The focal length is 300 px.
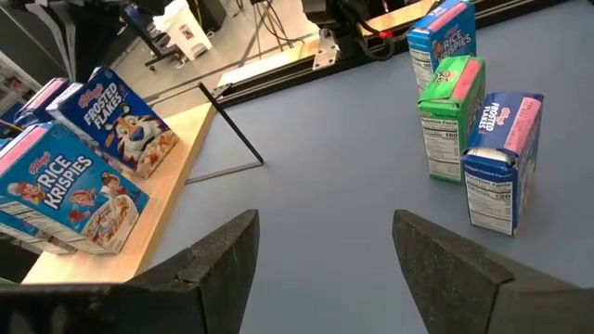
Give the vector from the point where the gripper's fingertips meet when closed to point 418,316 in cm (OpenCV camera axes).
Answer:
(10.3, 12.1, 17.4)

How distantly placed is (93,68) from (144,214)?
0.17m

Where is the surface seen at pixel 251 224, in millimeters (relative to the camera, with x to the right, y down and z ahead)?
(-15, 17, 92)

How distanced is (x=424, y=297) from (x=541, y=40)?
0.52m

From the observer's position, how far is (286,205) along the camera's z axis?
0.45 meters

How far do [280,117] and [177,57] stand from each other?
4024 millimetres

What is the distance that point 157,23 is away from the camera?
11.490 ft

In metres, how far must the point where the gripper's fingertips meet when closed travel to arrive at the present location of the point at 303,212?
0.32

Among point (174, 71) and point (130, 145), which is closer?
point (130, 145)

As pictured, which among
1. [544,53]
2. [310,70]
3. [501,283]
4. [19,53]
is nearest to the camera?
[501,283]

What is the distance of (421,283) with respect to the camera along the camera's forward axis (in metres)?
0.09

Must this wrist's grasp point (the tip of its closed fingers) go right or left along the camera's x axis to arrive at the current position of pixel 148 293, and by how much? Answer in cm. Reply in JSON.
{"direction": "left", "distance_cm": 3.2}

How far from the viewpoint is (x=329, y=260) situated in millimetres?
362

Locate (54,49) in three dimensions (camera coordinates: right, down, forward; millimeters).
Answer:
(-3637, -1785, 4410)

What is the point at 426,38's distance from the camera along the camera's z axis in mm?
356

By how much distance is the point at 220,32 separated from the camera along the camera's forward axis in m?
3.98

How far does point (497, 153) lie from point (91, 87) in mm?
398

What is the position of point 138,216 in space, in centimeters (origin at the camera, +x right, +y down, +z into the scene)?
(-17.8, 5.2, 33.1)

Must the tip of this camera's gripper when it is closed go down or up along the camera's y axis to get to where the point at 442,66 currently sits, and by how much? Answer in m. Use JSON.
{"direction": "up", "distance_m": 0.124}

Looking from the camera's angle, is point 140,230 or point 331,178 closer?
point 140,230

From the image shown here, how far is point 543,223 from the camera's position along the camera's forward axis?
287 mm

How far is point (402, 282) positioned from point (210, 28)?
4486mm

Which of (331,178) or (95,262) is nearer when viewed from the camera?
(95,262)

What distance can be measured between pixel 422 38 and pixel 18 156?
1.383ft

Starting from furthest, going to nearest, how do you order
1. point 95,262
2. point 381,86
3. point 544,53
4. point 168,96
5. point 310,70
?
1. point 168,96
2. point 310,70
3. point 381,86
4. point 544,53
5. point 95,262

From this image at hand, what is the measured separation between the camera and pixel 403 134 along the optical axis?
434 millimetres

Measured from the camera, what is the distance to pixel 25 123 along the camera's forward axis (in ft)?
1.17
